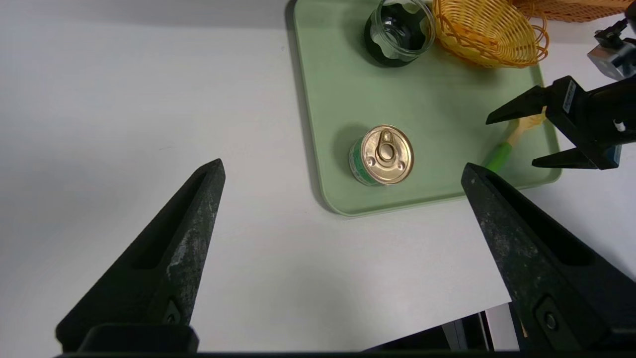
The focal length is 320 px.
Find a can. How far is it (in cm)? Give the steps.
Location: (381, 155)
Edge pixels: (350, 160), (412, 151)
Size in the image = sqrt((412 - 350)**2 + (160 - 151)**2) = 63 px
Real size ~ 7.0 cm
Distance = focal length * real size / size in the image = 320 * 7.0 / 63 = 35.6 cm
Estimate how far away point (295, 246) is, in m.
0.33
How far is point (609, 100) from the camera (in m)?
0.31
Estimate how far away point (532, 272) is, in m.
0.08
